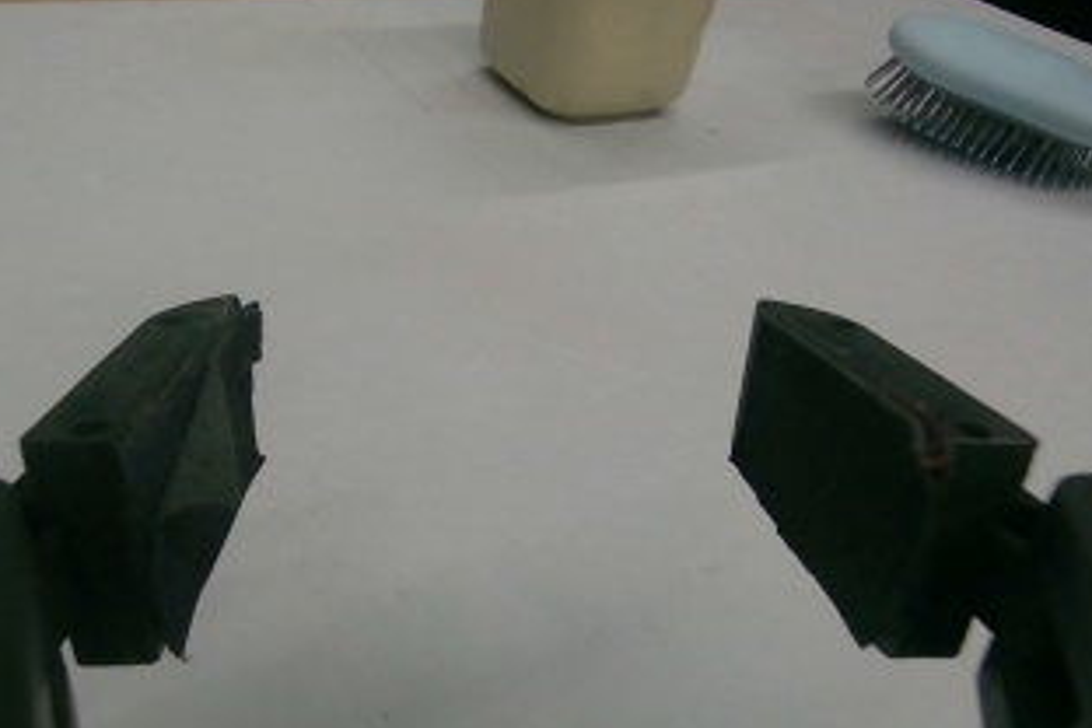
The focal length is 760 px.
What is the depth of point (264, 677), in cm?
13.8
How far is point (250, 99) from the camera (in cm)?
31.5
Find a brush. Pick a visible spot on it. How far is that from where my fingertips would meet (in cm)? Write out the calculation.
Where the fingertips would meet: pixel (492, 366), depth ~ 10.8 cm
Brush: pixel (985, 92), depth ~ 33.8 cm
Forward = object depth - fingertip depth = 33.8 - 10.8 = 23.0 cm
Right of the fingertips ~ 23.1 cm
Down from the fingertips ~ -13.3 cm
Straight-line distance = sqrt(forward**2 + right**2 + down**2) = sqrt(23.0**2 + 23.1**2 + (-13.3)**2) = 35.2 cm
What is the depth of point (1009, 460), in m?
0.072
